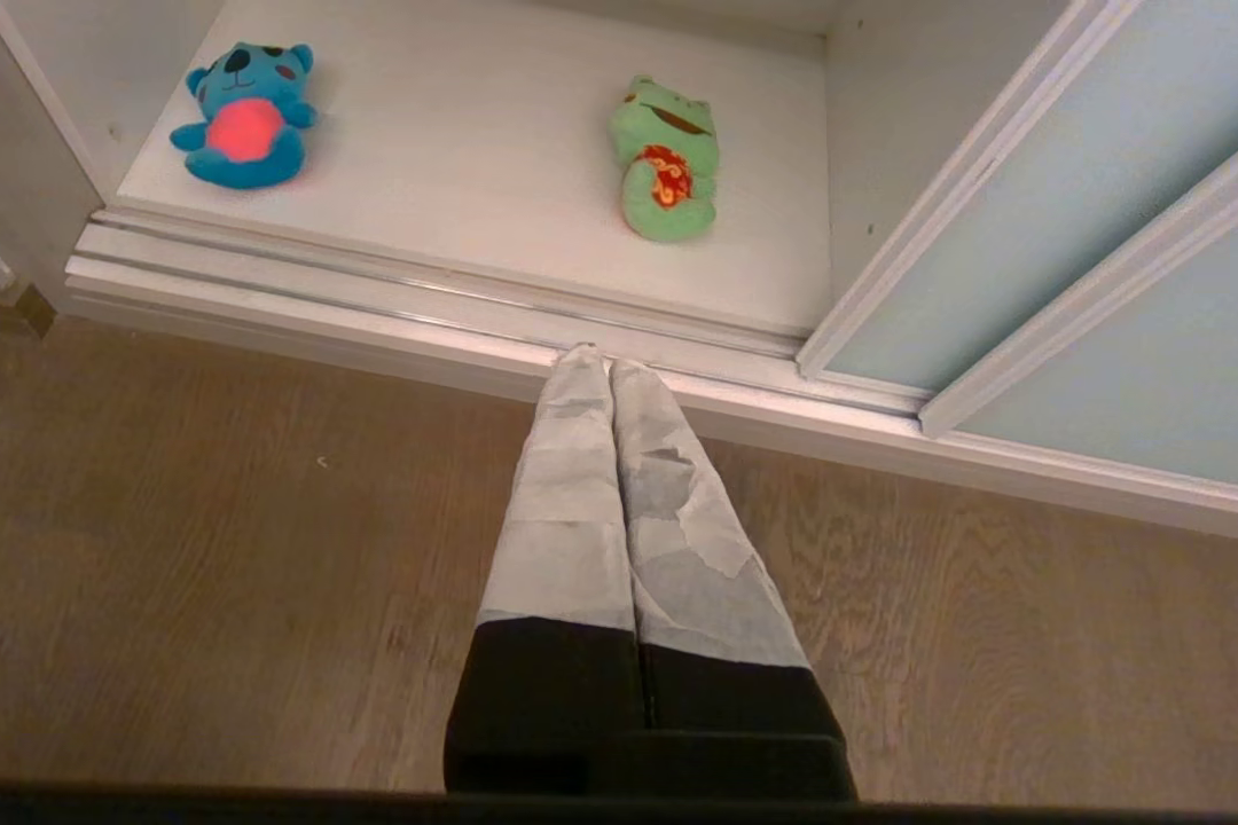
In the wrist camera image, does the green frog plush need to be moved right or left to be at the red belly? Left.
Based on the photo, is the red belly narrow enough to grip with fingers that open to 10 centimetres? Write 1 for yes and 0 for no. 1
